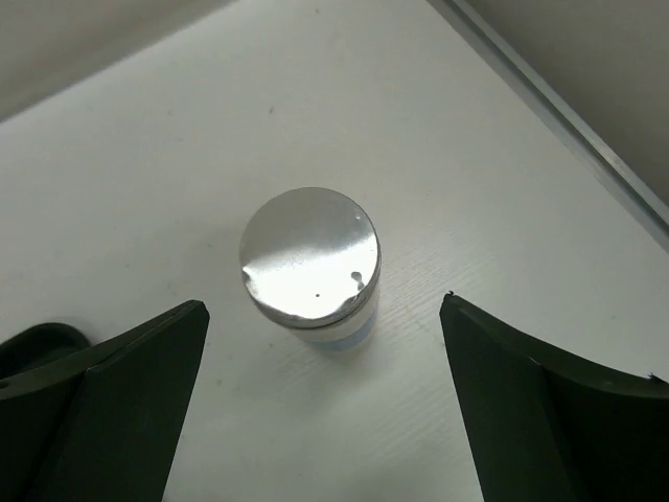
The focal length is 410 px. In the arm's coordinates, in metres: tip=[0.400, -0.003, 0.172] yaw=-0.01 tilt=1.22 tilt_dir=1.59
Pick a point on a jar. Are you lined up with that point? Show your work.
Jar: pixel (309, 250)
Where the gripper would land if it went straight down: (324, 311)
Offset right in the image ≈ -0.006 m
Offset up in the image ≈ 0.024 m
Image right, in the arm's axes = (cos(yaw), sin(yaw)) = (cos(-0.01), sin(-0.01)) = (1.000, -0.010)
Image up, in the arm's axes = (-sin(yaw), cos(yaw)) = (0.010, 1.000)
Move = offset right · image right + offset up · image up = -0.006 · (1.000, -0.010) + 0.024 · (0.010, 1.000) = (-0.006, 0.024) m
Goal = tip + move = (0.400, -0.003) + (-0.006, 0.024) = (0.394, 0.021) m
Distance to move = √((-0.006)² + 0.024²) = 0.025 m
Lined up (within 0.02 m)? 0.025 ≥ 0.02, so no
